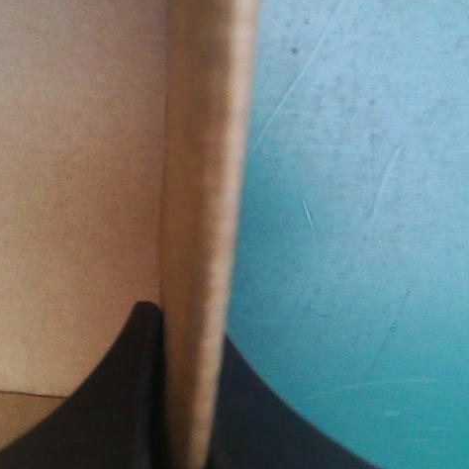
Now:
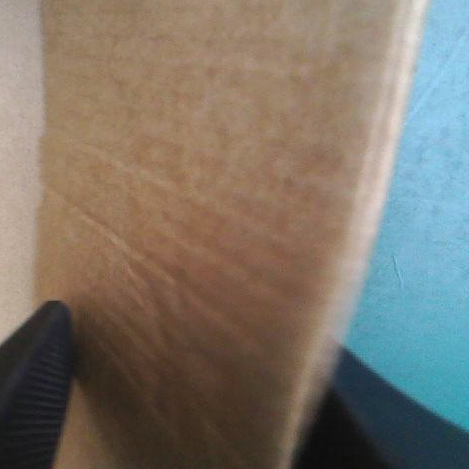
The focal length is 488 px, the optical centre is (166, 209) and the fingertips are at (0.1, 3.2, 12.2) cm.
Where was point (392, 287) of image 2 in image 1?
[303, 231]
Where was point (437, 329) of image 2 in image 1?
[348, 268]
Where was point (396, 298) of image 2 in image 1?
[308, 241]
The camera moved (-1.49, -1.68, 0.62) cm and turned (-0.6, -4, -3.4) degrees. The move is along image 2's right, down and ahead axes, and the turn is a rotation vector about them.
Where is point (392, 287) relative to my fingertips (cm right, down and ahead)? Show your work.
Same point in image 1: (303, 231)
Lens distortion: small
Without the rotation = (303, 231) rotated by (0.6, 4, 3.4) degrees = (339, 236)
Shift in x = 339 − 392 = -53 px
Pixels from centre = 339 − 166 = 173 px
Depth = (focal length × move right − pixels from centre × move ahead) / shift = (488 × (-1.49) − 173 × 0.62) / (-53) = (-727.12 − 107.26) / (-53) = -834.38 / (-53) = 15.7 cm
Right of the camera = (x − centre x) × depth / focal length = (392 − 166) × 15.7 / 488 = 7.3 cm
Down from the camera = (y − centre y) × depth / focal length = (287 − 209) × 15.7 / 488 = 2.5 cm
From the fingertips = (right, down, depth) − fingertips = (7.3, 2.5, 15.7) − (0.1, 3.2, 12.2) = (7.2, -0.7, 3.5) cm
If I closed now, would that point be between the fingertips? no
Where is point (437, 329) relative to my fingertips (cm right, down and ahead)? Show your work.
Same point in image 1: (348, 268)
Lens distortion: small
Without the rotation = (348, 268) rotated by (0.6, 4, 3.4) degrees = (384, 276)
Shift in x = 384 − 437 = -53 px
Pixels from centre = 384 − 166 = 218 px
Depth = (focal length × move right − pixels from centre × move ahead) / shift = (488 × (-1.49) − 218 × 0.62) / (-53) = (-727.12 − 135.16) / (-53) = -862.28 / (-53) = 16.3 cm
Right of the camera ≈ 8.9 cm
Down from the camera ≈ 4.0 cm
From the fingertips = (right, down, depth) − fingertips = (8.9, 4.0, 16.3) − (0.1, 3.2, 12.2) = (8.8, 0.8, 4.1) cm
If I closed now, would that point be between the fingertips? no
